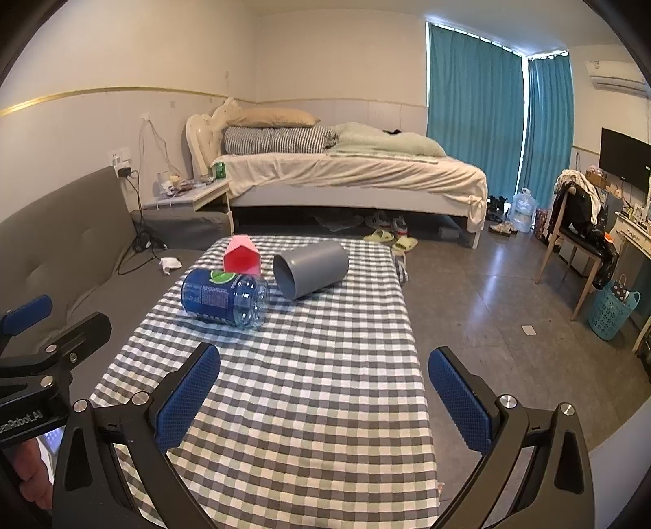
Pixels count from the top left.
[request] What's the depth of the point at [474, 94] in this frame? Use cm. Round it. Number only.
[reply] 216
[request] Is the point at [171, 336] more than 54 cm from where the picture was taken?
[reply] No
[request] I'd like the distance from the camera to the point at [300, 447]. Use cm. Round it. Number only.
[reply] 19
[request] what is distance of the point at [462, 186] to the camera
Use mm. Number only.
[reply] 1445
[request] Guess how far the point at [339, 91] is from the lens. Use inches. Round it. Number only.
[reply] 95
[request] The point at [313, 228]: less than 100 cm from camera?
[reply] No
